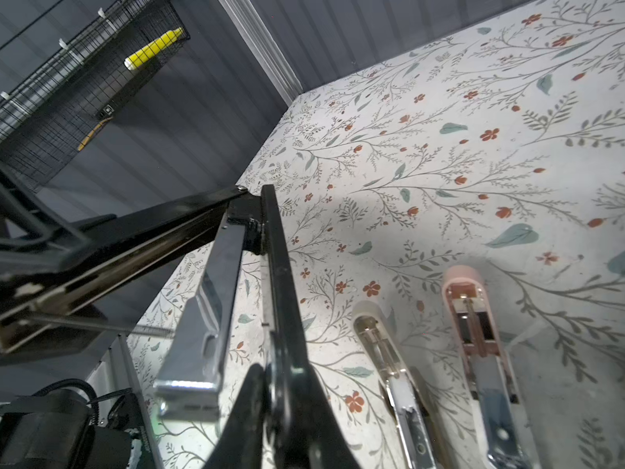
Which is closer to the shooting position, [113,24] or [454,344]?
[454,344]

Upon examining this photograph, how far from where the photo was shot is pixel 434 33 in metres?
0.51

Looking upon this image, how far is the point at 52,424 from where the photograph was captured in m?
0.24

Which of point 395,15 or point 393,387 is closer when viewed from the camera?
point 393,387

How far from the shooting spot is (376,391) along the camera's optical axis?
0.734 ft

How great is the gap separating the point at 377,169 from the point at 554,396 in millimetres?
269

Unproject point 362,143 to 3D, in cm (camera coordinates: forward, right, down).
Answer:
(43.0, 7.6, -13.7)

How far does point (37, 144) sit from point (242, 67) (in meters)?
0.48

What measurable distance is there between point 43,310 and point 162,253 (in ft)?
0.14

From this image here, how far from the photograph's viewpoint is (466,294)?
167 mm

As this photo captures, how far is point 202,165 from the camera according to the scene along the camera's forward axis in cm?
62.9

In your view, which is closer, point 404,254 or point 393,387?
point 393,387

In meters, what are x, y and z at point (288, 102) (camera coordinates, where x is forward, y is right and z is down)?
(0.783, -0.077, -0.373)

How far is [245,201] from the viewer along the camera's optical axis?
0.462 feet

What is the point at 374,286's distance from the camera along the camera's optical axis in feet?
0.91

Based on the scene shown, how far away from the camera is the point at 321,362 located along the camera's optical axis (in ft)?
0.86

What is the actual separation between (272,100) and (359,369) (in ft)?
2.34
